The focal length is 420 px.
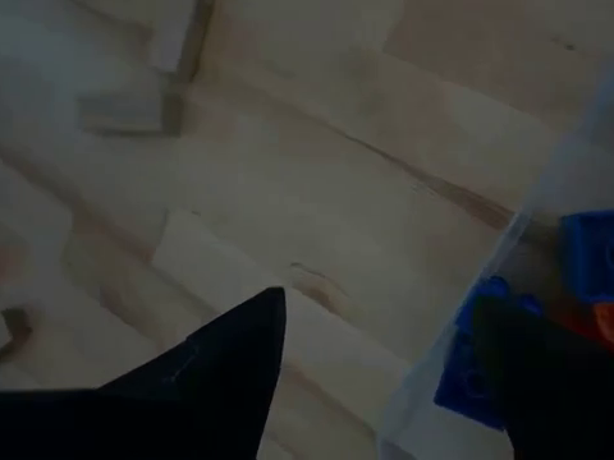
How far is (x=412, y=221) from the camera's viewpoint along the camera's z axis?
0.215 m

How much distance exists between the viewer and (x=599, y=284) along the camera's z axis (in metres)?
0.141

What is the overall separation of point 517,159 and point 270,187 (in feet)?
0.445

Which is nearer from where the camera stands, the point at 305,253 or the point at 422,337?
the point at 422,337

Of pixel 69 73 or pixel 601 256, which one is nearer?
pixel 601 256

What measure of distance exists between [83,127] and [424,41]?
0.230 metres

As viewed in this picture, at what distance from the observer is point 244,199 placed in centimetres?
25.7

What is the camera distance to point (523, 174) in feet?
0.626

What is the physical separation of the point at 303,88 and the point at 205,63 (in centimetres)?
7.1

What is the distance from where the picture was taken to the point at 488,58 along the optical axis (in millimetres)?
195

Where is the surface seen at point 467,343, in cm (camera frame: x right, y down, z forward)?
(7.4, 5.2, 18.4)

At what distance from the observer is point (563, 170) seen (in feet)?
0.604

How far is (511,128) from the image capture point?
193 mm

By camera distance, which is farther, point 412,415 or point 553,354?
point 412,415

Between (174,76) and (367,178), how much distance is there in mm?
147

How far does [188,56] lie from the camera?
0.262 metres

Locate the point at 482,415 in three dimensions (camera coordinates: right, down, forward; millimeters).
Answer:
(80, 84, 180)

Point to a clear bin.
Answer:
(532,230)
